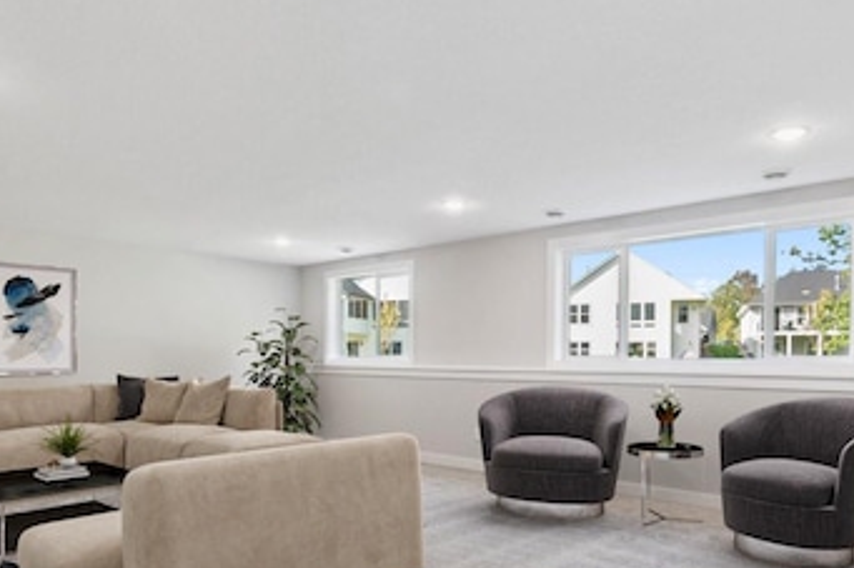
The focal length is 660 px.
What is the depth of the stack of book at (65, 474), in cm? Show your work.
Opposite edges: (32, 474), (90, 472)
True size ≈ 35.4 cm
Apparent size = √((90 - 32)² + (474 - 472)²) = 58 px
Distance = focal length × true size / apparent size = 660 × 35.4 / 58 = 402.8 cm
